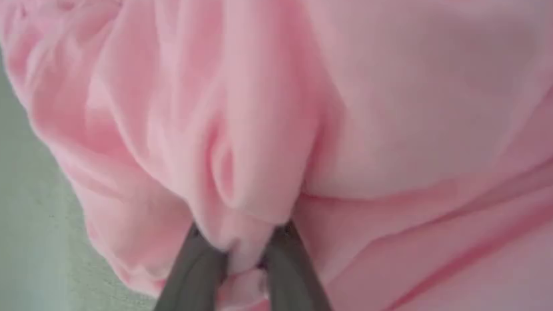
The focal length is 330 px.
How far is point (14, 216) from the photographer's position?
55.4cm

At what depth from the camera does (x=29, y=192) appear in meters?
0.541

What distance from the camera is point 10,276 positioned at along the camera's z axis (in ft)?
1.881

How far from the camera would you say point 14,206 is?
552 mm

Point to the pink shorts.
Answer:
(417, 106)

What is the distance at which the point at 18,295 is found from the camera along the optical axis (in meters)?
0.576

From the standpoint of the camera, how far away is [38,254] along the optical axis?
0.554 m

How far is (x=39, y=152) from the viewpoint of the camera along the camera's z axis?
1.729 feet
